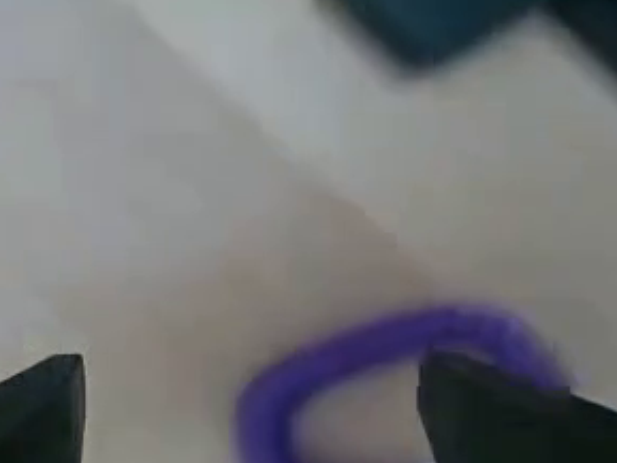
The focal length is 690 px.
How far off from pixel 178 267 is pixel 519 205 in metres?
0.059

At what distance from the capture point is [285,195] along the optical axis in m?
0.124

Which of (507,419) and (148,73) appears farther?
(148,73)

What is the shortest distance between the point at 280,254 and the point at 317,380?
0.89 inches

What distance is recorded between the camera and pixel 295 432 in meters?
0.122

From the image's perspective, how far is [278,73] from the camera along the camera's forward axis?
0.125 m

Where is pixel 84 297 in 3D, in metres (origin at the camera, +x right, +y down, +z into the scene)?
(-0.040, 0.012, 0.117)

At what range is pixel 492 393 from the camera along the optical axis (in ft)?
0.298

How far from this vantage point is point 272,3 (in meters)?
0.126

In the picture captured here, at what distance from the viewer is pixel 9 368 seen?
0.374 feet

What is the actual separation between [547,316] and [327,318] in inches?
1.42

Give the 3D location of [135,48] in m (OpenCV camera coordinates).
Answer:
(-0.032, -0.033, 0.124)

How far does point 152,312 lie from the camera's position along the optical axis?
0.393 feet

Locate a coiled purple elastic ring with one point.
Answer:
(385,417)

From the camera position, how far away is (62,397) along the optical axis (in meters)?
0.086

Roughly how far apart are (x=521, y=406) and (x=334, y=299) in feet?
0.142

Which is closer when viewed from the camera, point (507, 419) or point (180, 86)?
point (507, 419)
